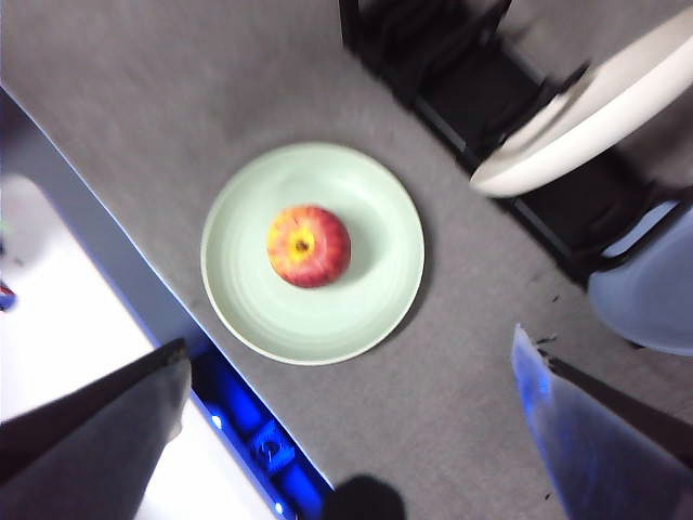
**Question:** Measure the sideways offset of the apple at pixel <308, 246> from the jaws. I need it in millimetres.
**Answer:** Left 37 millimetres.

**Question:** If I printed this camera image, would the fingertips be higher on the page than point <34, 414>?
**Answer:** Yes.

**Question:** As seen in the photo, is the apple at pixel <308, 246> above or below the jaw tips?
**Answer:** Above.

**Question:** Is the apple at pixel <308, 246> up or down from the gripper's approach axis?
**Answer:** Down.

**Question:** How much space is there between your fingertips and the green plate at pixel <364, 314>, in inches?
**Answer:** 11.8 inches.

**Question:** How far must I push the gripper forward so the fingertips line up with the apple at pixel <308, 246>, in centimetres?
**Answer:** 25.2 centimetres.

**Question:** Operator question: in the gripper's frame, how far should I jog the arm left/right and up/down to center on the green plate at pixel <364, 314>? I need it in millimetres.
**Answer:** Right 9 millimetres, then down 131 millimetres.

